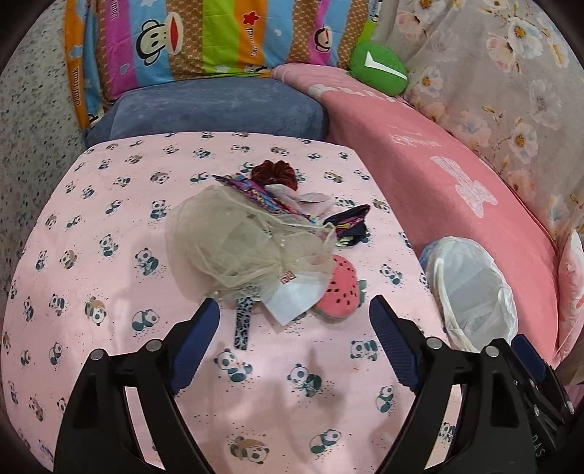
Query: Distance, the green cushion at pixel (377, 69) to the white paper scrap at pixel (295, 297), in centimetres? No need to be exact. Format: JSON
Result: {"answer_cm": 127}
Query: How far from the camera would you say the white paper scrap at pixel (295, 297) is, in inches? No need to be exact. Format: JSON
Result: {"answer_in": 8}
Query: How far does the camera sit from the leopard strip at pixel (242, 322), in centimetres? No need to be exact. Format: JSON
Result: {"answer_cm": 20}
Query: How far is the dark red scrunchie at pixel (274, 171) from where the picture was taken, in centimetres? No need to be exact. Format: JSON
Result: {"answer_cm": 34}
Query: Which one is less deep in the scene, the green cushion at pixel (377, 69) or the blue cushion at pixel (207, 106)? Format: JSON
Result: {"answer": "blue cushion"}
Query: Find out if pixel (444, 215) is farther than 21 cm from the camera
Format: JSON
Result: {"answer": true}
